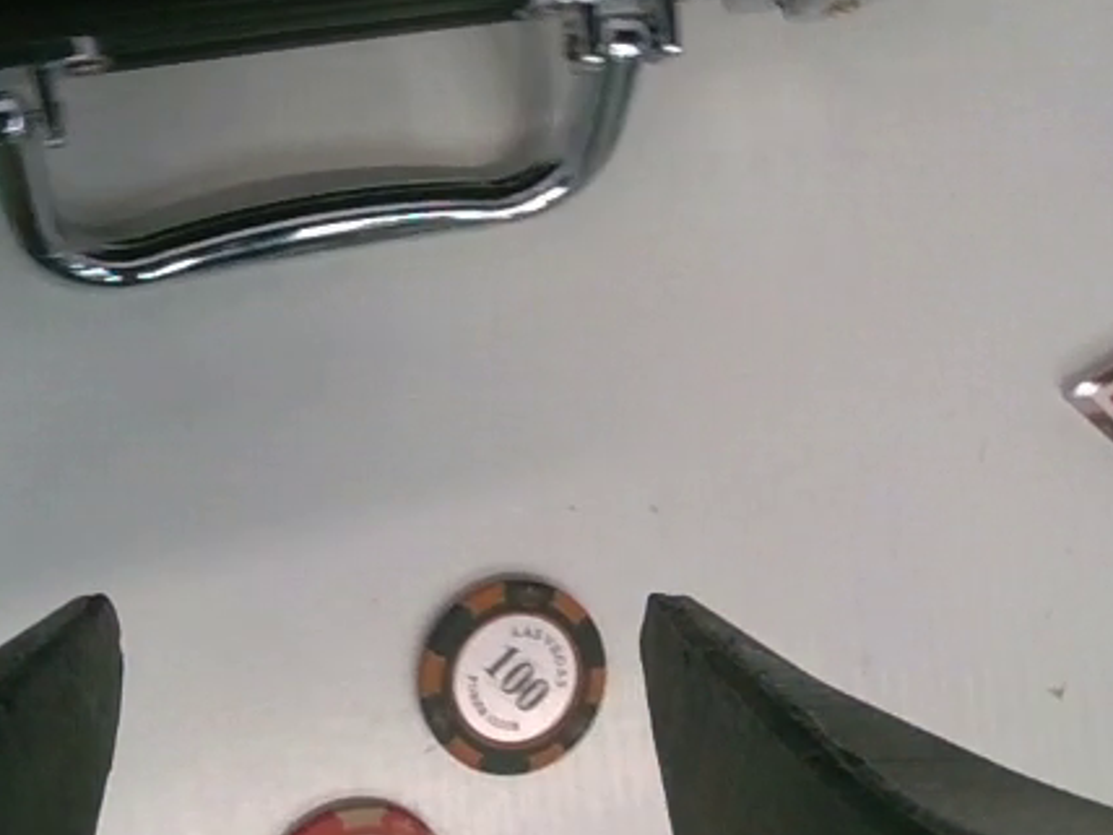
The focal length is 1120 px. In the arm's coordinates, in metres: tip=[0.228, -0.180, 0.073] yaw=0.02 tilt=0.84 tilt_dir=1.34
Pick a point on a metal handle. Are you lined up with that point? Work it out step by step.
Metal handle: at (620, 29)
Where the gripper would land if it went straight down: (290, 556)
Gap right in the image ≈ 0.051 m
Gap up in the image ≈ 0.092 m
Image right, in the arm's axes = (cos(yaw), sin(yaw)) = (cos(0.02), sin(0.02)) = (1.000, 0.020)
Image up, in the arm's axes = (-sin(yaw), cos(yaw)) = (-0.020, 1.000)
Move = gap right × image right + gap up × image up = 0.051 × (1.000, 0.020) + 0.092 × (-0.020, 1.000) = (0.049, 0.093) m
New position = tip + move = (0.228, -0.180) + (0.049, 0.093) = (0.277, -0.087) m
Length of the move = √(0.049² + 0.093²) = 0.105 m
Lined up (within 0.02 m)? 0.105 ≥ 0.02, so no
